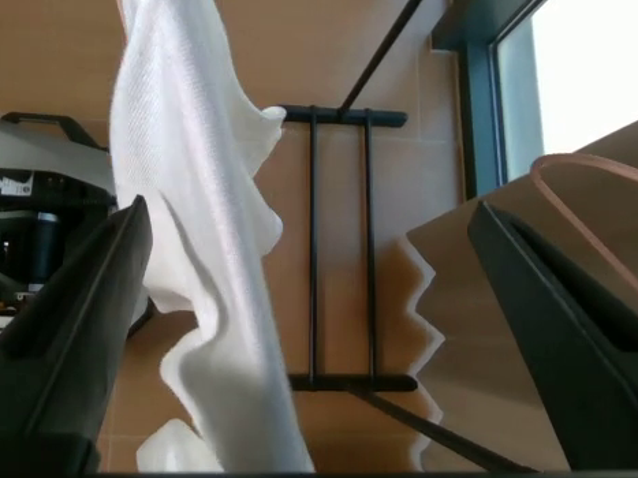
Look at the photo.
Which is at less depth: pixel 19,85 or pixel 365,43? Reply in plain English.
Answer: Between pixel 19,85 and pixel 365,43, the lens is nearest to pixel 19,85.
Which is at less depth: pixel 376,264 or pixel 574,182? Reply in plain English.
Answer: Between pixel 376,264 and pixel 574,182, the lens is nearest to pixel 574,182.
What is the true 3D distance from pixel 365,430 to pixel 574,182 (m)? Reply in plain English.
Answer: As the crow flies, pixel 365,430 to pixel 574,182 is 0.80 m.
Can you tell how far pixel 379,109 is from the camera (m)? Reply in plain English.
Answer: The range from the camera to pixel 379,109 is 1.31 m.
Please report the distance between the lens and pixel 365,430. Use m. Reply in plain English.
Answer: The distance from the camera to pixel 365,430 is 1.17 m.
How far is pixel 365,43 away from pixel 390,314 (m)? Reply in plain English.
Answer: distance from pixel 365,43 to pixel 390,314 is roughly 0.81 m
